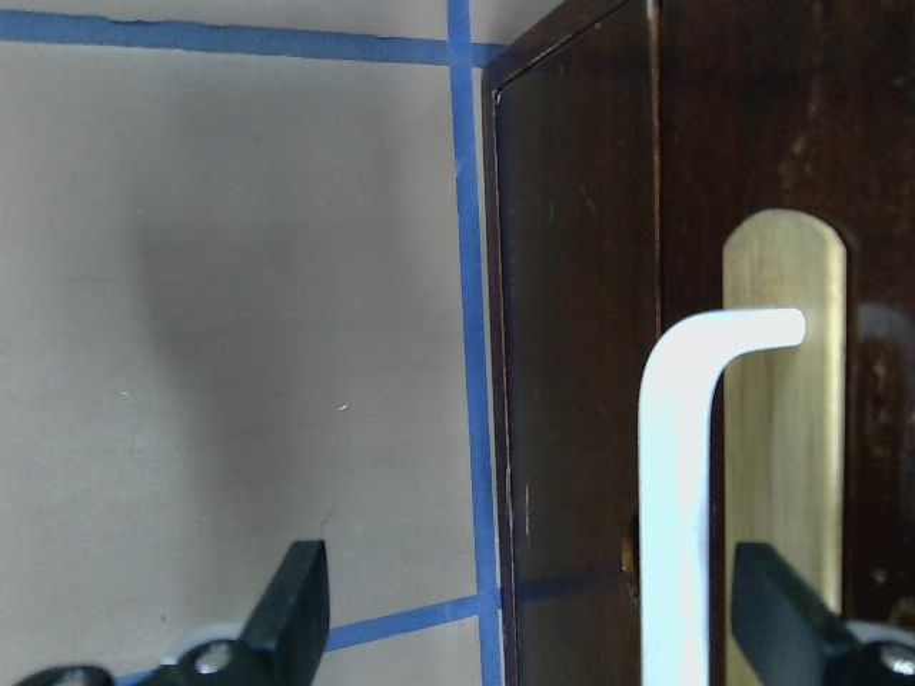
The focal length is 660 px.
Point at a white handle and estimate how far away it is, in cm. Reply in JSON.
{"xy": [691, 356], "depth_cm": 12.3}
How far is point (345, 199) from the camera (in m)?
0.265
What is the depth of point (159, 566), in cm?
25.0
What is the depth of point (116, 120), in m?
0.235
